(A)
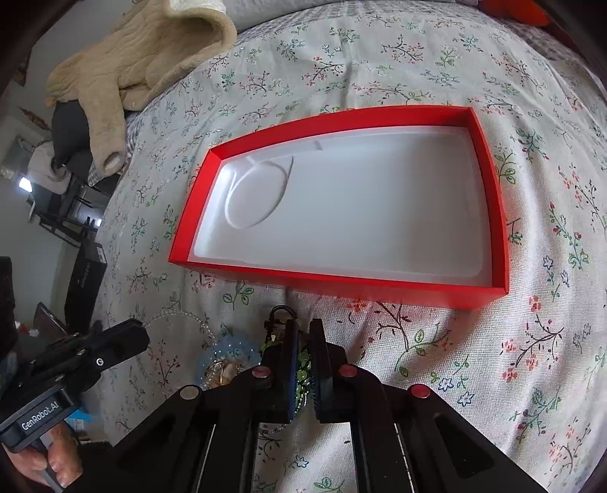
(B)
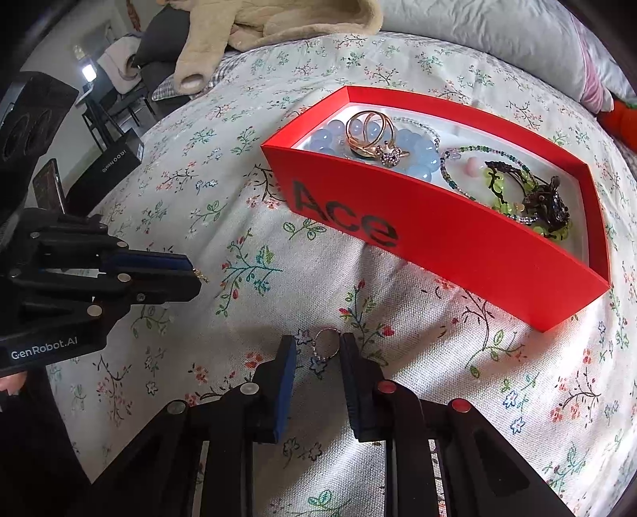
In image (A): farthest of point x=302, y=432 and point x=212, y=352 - point x=212, y=352
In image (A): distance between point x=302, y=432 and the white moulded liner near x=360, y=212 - 5 inches
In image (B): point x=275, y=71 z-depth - 14 inches
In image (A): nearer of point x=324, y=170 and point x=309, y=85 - point x=324, y=170
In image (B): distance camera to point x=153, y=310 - 6 inches
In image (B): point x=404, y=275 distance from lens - 5 inches
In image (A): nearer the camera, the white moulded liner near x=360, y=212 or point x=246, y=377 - point x=246, y=377
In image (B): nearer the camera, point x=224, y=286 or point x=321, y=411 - point x=321, y=411
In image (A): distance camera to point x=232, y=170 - 6 inches
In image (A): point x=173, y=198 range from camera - 10 inches
